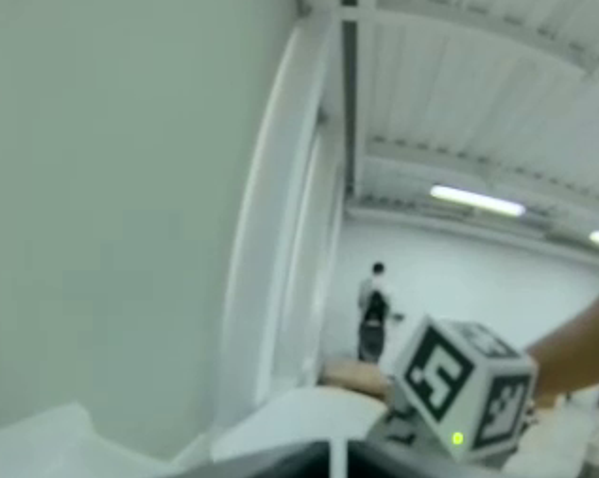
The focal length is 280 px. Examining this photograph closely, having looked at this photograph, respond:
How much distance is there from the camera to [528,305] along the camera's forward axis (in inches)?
125.23

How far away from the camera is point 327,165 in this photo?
2.213 meters

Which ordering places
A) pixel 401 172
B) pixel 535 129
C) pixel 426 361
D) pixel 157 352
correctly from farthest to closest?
1. pixel 401 172
2. pixel 535 129
3. pixel 157 352
4. pixel 426 361

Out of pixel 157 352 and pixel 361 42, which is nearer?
pixel 157 352

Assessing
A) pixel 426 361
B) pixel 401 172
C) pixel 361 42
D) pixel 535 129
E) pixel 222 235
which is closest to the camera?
pixel 426 361

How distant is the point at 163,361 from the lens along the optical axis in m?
0.666

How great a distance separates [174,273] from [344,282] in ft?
9.994

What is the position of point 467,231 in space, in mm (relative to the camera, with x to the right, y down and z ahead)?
(2200, -172, 3420)

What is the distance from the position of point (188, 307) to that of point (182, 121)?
48.8 centimetres

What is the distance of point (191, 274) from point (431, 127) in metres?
2.465

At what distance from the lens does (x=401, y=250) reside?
3.597 meters

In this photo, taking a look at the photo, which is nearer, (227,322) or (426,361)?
(426,361)

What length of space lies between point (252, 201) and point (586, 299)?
5.025 m

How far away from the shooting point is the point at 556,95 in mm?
1560

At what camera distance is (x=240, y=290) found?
1059mm

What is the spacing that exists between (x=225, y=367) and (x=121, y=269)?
63.4 cm

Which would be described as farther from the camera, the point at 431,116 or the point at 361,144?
the point at 361,144

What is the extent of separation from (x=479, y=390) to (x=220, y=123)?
91.7 cm

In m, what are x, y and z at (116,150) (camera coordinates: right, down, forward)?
(-0.335, -0.173, 0.494)

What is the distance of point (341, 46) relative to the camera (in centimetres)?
164.3

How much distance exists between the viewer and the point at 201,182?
0.807 m

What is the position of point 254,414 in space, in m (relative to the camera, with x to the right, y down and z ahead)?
(-0.177, 0.617, 0.890)

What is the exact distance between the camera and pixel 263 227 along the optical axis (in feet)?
3.627
